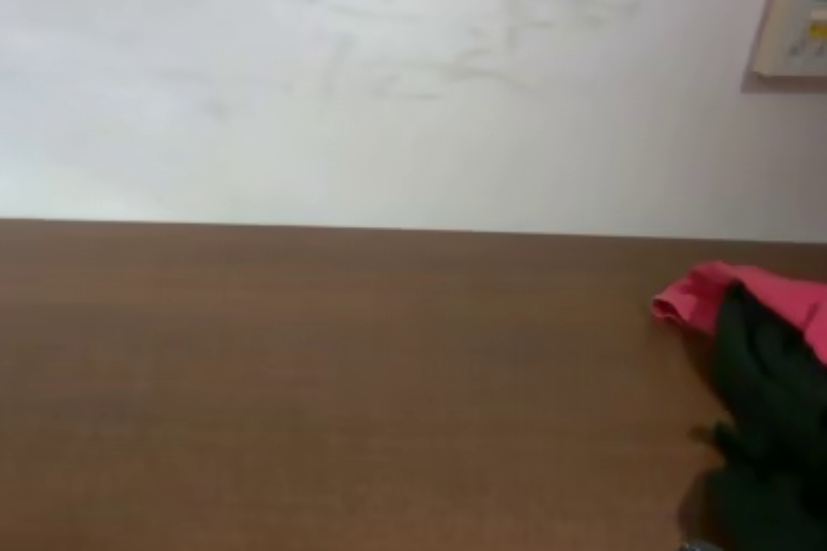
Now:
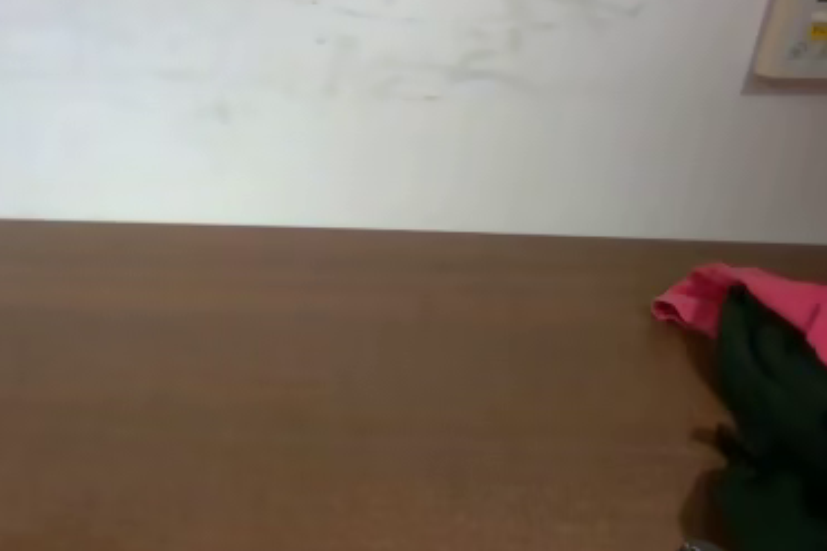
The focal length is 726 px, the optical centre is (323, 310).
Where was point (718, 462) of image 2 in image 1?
[717, 462]
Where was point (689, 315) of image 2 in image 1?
[688, 314]
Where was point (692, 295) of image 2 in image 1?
[690, 294]
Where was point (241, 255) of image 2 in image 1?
[240, 254]
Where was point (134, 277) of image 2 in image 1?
[133, 276]
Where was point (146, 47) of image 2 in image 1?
[144, 46]
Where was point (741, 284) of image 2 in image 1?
[739, 282]
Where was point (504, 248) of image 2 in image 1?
[503, 247]
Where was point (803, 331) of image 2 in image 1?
[801, 329]
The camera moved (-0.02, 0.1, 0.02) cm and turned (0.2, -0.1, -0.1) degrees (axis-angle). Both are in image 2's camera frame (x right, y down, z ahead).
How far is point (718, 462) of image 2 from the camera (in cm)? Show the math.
Same point in image 1: (717, 462)
Lens distortion: small
Without the rotation = (717, 462) rotated by (-0.2, 0.1, 0.1) degrees = (719, 465)
Shift in y = 465 - 462 = 3 px, too small to triangulate
Depth by eye ~ 37.1 cm
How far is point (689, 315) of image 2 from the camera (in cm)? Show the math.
Same point in image 1: (688, 314)
Lens distortion: small
Without the rotation = (688, 314) rotated by (-0.2, 0.1, 0.1) degrees = (690, 317)
Shift in y = 317 - 315 = 2 px, too small to triangulate
Depth by eye ~ 49.2 cm
